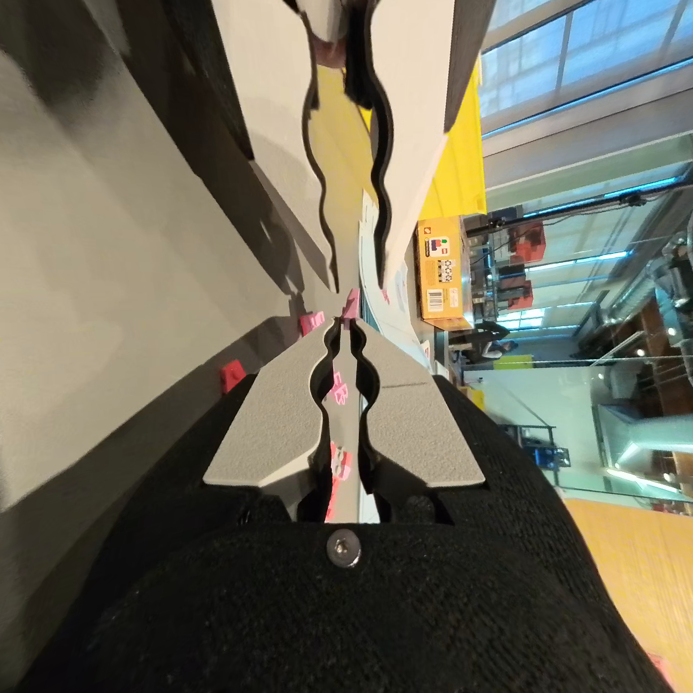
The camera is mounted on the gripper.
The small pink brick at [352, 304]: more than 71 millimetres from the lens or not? Yes
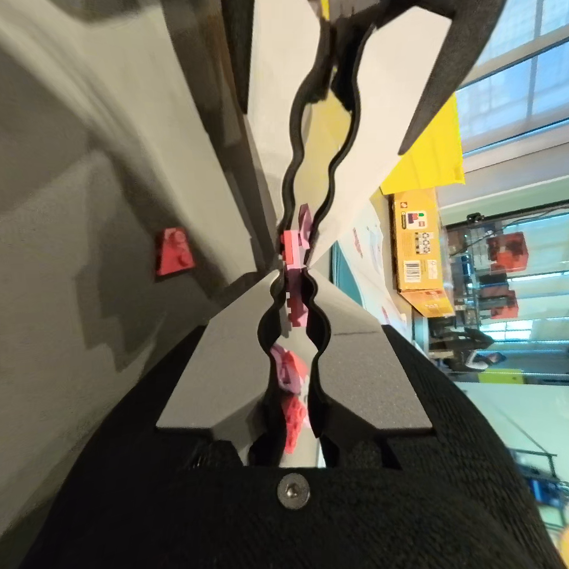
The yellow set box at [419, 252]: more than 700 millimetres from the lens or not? No
